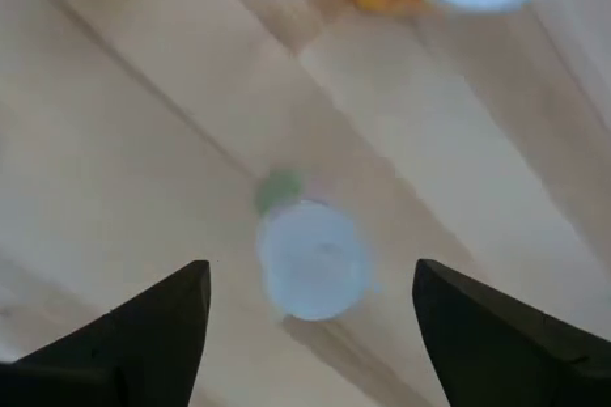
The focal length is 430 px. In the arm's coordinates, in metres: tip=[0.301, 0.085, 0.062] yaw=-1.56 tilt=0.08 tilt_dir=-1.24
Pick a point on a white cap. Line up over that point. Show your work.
White cap: at (309, 257)
Where the gripper would land: (310, 257)
Gap right in the picture ~ 0.000 m
Gap up in the picture ~ 0.000 m
Picture right, in the arm's axes = (cos(yaw), sin(yaw)) = (cos(-1.56), sin(-1.56)) = (0.011, -1.000)
Picture up, in the arm's axes = (-sin(yaw), cos(yaw)) = (1.000, 0.011)
Move = gap right * picture right + gap up * picture up = 0.000 * (0.011, -1.000) + 0.000 * (1.000, 0.011) = (0.000, 0.000) m
New position = tip + move = (0.301, 0.085) + (0.000, 0.000) = (0.301, 0.085) m
Distance to move = sqrt(0.000**2 + 0.000**2) = 0.000 m
Lined up before the move (within 0.02 m)? 0.000 < 0.02, so yes
